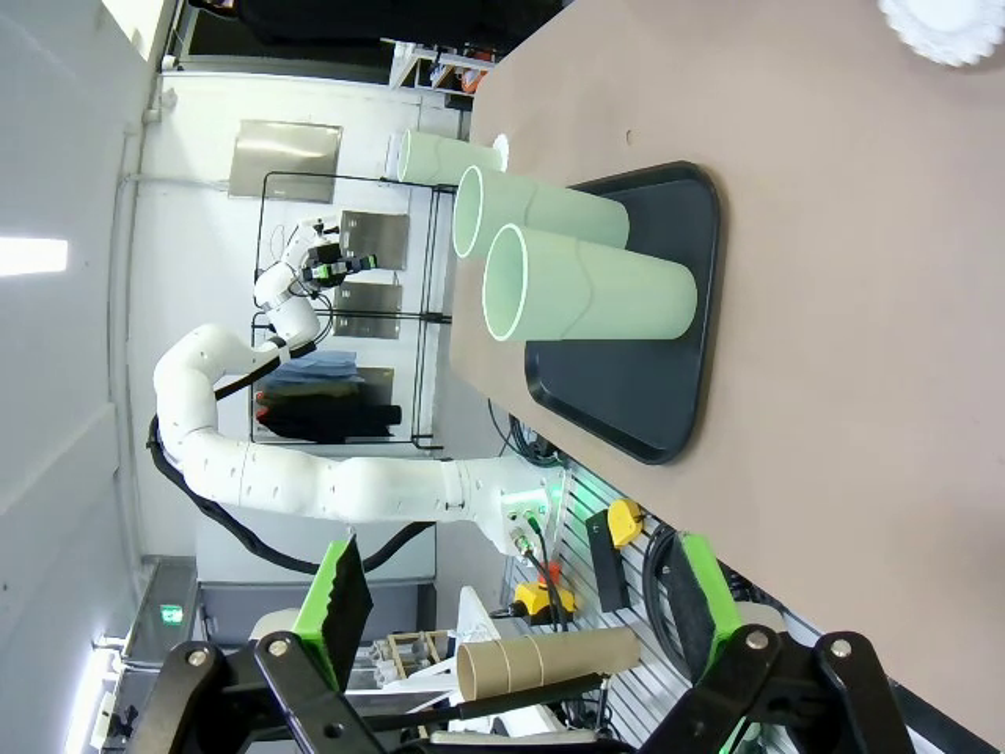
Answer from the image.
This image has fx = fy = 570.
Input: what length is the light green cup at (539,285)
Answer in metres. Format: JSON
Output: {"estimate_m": 0.172}
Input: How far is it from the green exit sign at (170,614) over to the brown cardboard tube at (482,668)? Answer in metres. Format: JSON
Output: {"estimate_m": 4.468}
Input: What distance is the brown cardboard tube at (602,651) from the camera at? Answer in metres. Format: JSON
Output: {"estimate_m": 0.722}
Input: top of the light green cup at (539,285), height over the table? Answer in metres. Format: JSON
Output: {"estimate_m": 0.160}
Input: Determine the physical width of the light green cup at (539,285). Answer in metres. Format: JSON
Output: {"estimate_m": 0.072}
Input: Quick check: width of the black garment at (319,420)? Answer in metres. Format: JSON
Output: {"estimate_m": 0.351}
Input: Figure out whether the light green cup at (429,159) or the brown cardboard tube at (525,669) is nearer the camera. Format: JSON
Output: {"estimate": "brown cardboard tube"}
